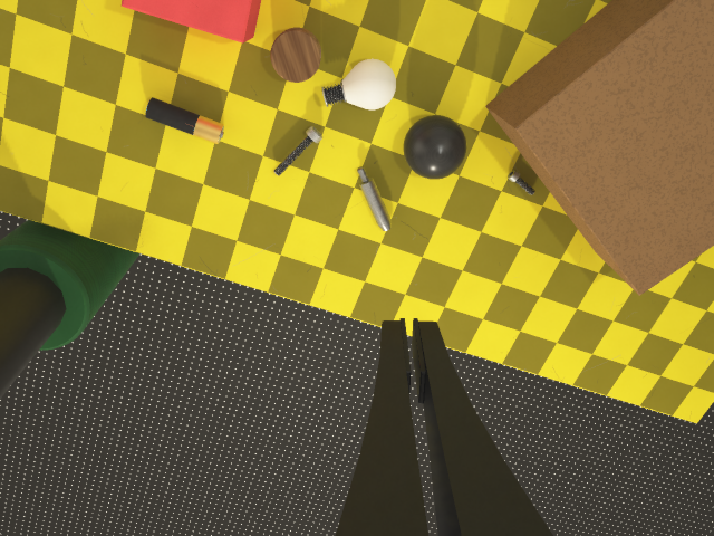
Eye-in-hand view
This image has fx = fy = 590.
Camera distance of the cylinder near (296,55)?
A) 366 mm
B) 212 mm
A
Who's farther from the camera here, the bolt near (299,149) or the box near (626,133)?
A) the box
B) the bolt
B
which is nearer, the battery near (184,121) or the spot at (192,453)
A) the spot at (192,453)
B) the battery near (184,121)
B
